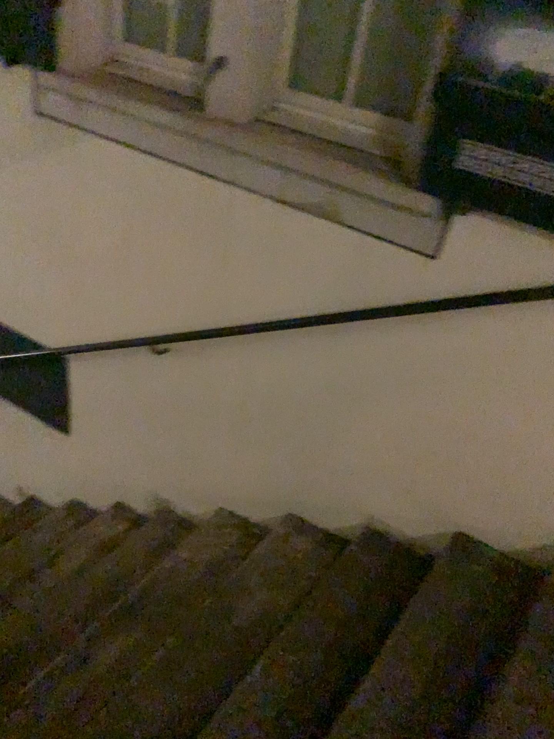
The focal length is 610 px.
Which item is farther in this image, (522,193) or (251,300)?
(251,300)

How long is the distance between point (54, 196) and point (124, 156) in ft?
1.44

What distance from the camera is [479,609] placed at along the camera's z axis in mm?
1774

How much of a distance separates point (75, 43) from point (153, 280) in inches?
33.0

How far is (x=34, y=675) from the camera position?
2.04 m

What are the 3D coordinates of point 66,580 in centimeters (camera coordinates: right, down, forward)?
(-87, 91, 255)

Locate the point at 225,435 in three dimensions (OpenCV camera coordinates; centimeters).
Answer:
(-21, 30, 250)

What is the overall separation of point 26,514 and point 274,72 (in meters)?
2.56

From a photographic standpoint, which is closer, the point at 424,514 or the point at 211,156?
the point at 211,156

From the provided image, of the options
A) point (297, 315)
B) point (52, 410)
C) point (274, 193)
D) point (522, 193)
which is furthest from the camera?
point (52, 410)

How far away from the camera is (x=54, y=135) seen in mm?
2291

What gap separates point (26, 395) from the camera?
3.14m

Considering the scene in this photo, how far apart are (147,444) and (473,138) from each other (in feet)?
6.31

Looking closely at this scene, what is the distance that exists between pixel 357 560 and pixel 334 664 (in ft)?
1.42

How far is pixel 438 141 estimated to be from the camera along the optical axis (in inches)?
62.2

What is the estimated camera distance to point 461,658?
1.64 metres

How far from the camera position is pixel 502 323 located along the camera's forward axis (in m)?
1.68

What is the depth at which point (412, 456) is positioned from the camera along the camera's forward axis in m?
2.03

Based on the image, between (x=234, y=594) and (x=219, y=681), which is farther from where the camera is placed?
(x=234, y=594)

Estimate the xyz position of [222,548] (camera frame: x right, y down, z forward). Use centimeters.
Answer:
(-22, 75, 245)

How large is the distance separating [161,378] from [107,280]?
18.1 inches

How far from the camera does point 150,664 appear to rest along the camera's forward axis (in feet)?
6.12

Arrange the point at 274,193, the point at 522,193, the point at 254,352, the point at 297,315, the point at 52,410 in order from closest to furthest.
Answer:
the point at 522,193, the point at 274,193, the point at 297,315, the point at 254,352, the point at 52,410
